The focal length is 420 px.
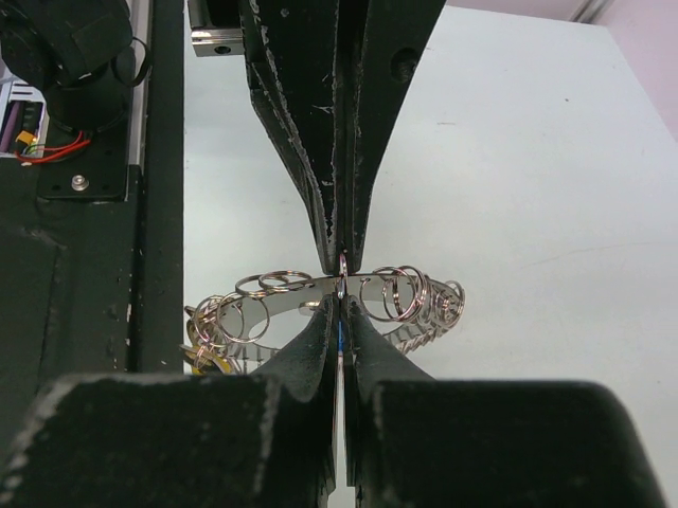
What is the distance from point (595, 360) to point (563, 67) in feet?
1.509

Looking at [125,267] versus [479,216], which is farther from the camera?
[479,216]

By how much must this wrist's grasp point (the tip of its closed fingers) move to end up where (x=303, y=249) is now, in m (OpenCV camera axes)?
(-0.038, -0.024, 0.254)

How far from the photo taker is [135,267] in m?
0.362

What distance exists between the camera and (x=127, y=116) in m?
0.415

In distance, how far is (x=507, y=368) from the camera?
0.396 metres

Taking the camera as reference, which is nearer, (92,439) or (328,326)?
(92,439)

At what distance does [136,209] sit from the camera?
1.253ft

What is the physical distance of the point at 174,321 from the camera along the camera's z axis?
1.157 feet

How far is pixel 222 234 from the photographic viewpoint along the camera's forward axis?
1.290 ft

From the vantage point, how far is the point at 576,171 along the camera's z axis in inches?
21.21

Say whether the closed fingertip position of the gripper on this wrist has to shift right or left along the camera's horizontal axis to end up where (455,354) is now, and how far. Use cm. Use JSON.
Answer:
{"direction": "right", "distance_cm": 10.6}

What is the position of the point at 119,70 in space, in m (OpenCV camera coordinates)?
(-0.213, -0.176, 0.388)

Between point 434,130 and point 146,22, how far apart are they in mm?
365

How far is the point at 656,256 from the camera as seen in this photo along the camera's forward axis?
503 mm

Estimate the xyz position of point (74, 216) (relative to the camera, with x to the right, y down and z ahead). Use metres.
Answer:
(-0.240, -0.035, 0.365)

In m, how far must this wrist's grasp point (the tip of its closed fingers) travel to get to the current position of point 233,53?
0.100

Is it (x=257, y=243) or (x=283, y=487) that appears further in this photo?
(x=257, y=243)

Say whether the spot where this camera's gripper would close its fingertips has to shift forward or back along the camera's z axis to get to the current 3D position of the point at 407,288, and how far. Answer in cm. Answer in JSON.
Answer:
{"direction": "forward", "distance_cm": 3.8}

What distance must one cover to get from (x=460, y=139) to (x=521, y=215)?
121mm

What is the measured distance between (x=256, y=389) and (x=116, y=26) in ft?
1.274

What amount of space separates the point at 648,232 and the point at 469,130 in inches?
10.25

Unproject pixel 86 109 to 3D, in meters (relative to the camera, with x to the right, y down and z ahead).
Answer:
(-0.231, -0.132, 0.368)

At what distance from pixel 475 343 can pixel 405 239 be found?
125 mm

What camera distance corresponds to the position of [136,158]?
0.404 meters

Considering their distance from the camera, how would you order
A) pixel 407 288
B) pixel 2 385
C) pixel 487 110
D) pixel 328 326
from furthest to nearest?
pixel 487 110 → pixel 2 385 → pixel 407 288 → pixel 328 326

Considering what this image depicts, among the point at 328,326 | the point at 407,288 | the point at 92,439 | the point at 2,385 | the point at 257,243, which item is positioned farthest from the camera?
the point at 257,243
